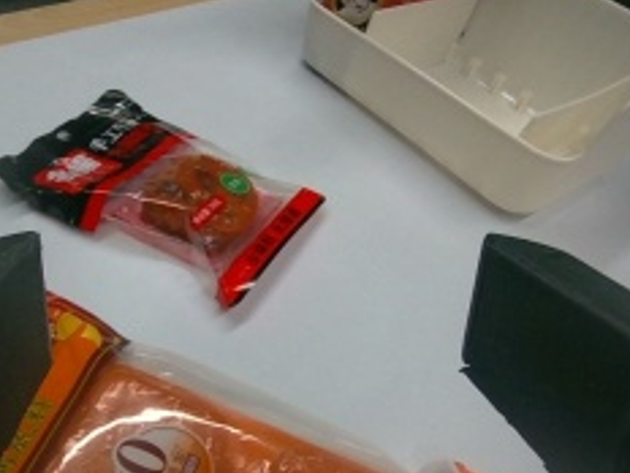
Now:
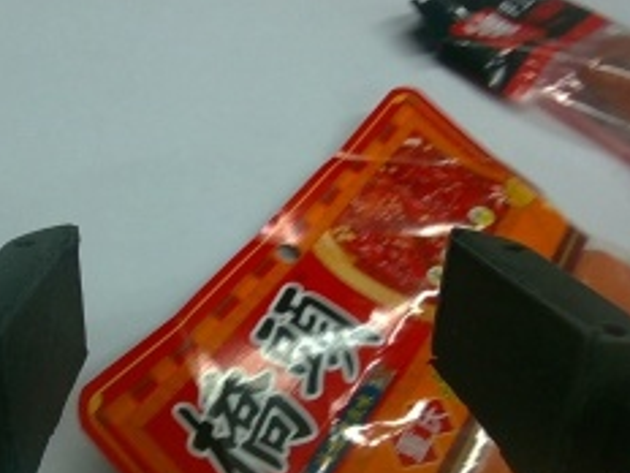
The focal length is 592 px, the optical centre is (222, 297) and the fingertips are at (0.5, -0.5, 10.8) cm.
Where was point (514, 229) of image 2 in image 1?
[53, 364]
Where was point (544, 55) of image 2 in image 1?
[102, 194]
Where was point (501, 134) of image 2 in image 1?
[80, 264]
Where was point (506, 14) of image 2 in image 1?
[95, 151]
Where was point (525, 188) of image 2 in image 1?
[73, 319]
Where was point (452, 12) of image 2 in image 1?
[44, 160]
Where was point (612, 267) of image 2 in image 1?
[128, 380]
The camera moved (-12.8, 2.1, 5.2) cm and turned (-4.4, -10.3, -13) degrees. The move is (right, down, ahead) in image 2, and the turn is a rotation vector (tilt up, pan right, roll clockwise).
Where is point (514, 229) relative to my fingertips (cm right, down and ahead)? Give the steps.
Same point in image 1: (53, 364)
Lens distortion: small
With the camera's turn undone = (53, 364) rotated by (4.4, 10.3, 13) degrees = (158, 291)
Disparity in x = 158 − 514 = -356 px
Pixels from centre = 158 − 222 = -64 px
Depth = (focal length × move right − pixels from centre × move ahead) ÷ disparity = (592 × (-12.8) − (-64) × 5.2) ÷ (-356) = (-7577.6 − (-332.8)) ÷ (-356) = -7244.8 ÷ (-356) = 20.4 cm
Right of the camera = (x − centre x) × depth ÷ focal length = (514 − 222) × 20.4 ÷ 592 = 10.1 cm
Down from the camera = (y − centre y) × depth ÷ focal length = (229 − 297) × 20.4 ÷ 592 = -2.3 cm
From the fingertips = (right, down, depth) − fingertips = (10.1, -2.3, 20.4) − (0.5, -0.5, 10.8) = (9.6, -1.8, 9.6) cm
Between the fingers? no
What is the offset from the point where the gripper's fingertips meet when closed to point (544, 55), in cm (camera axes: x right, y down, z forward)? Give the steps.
Same point in image 1: (102, 194)
Lens distortion: small
With the camera's turn undone = (102, 194) rotated by (4.4, 10.3, 13) degrees = (239, 136)
Disparity in x = 239 − 544 = -305 px
Pixels from centre = 239 − 222 = 17 px
Depth = (focal length × move right − pixels from centre × move ahead) ÷ disparity = (592 × (-12.8) − 17 × 5.2) ÷ (-305) = (-7577.6 − 88.4) ÷ (-305) = -7666 ÷ (-305) = 25.1 cm
Right of the camera ≈ 13.8 cm
Down from the camera ≈ -10.3 cm
From the fingertips = (right, down, depth) − fingertips = (13.8, -10.3, 25.1) − (0.5, -0.5, 10.8) = (13.3, -9.8, 14.3) cm
Between the fingers? no
